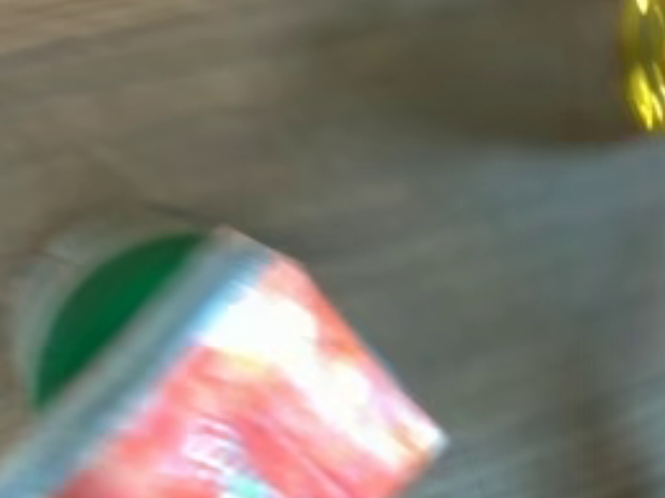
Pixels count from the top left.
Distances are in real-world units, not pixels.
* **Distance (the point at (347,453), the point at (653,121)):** 0.207m
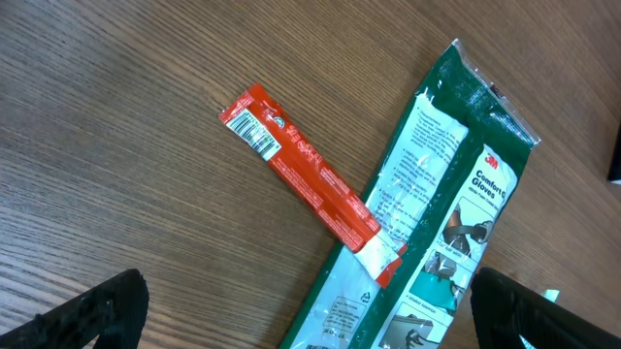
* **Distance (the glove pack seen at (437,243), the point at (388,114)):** 0.104m
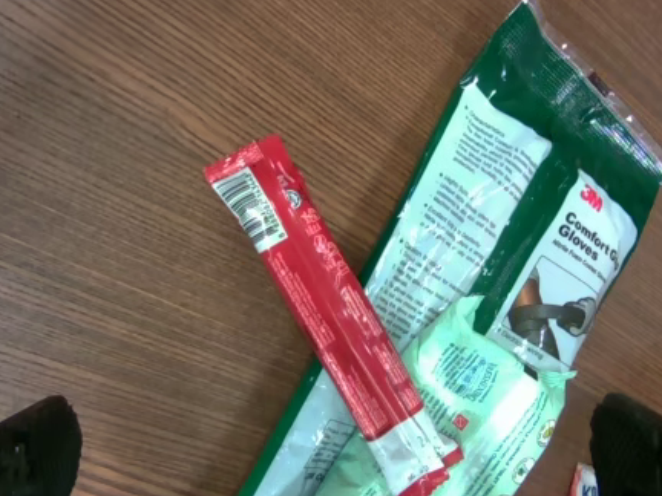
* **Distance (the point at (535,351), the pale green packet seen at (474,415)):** 0.052m
